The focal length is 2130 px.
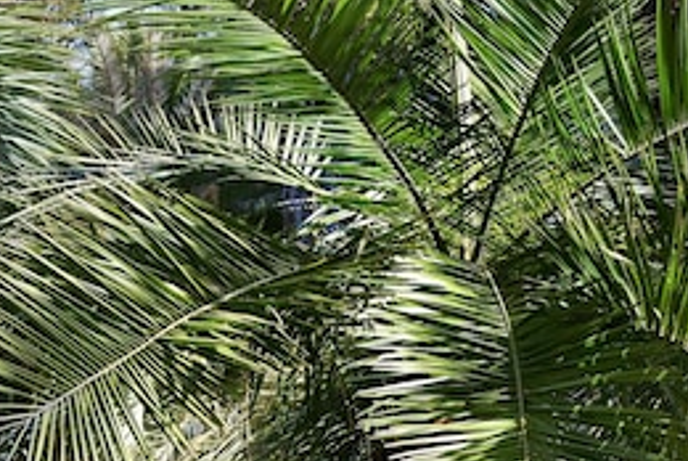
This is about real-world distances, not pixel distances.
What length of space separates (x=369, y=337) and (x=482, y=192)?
1.00 meters

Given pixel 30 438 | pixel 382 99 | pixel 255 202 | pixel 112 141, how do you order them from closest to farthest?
1. pixel 30 438
2. pixel 382 99
3. pixel 112 141
4. pixel 255 202

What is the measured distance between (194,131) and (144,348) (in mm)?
2013

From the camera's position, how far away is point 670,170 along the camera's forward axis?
7.98 meters

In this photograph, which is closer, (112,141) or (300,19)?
(300,19)

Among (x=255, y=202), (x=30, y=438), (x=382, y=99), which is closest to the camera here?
(x=30, y=438)

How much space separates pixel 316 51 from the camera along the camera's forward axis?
311 inches

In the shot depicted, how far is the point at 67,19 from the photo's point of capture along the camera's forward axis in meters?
11.3

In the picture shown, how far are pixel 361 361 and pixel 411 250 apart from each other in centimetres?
86

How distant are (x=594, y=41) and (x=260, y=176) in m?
1.40

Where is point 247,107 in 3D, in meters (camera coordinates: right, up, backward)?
(-0.38, 0.48, -8.39)

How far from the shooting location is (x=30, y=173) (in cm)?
920

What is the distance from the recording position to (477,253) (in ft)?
26.0

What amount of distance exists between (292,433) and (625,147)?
183cm

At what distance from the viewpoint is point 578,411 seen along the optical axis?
6987 millimetres

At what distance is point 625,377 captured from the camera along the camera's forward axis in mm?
7092

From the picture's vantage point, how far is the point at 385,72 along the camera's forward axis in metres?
8.08

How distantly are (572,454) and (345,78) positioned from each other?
189 centimetres

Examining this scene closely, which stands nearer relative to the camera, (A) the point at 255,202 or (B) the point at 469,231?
(B) the point at 469,231

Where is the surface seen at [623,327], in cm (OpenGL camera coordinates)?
(96, -33, -734)

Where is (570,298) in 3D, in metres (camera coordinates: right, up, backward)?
(0.81, -0.24, -7.58)

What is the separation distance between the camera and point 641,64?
8.10 meters

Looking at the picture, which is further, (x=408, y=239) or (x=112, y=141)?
(x=112, y=141)
